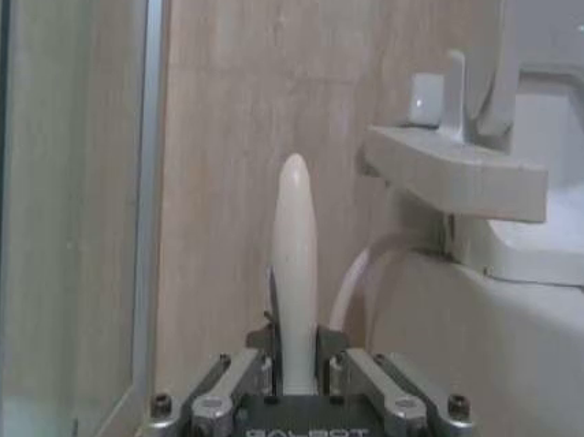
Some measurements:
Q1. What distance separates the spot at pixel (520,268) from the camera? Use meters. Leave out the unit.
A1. 0.367

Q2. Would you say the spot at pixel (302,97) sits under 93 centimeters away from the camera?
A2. yes

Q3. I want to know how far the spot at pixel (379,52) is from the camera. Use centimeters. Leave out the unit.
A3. 70.1

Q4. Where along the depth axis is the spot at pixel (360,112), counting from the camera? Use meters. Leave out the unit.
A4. 0.698

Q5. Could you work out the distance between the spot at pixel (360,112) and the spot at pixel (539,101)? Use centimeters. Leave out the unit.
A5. 32.0

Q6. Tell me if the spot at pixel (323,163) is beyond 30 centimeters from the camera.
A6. yes

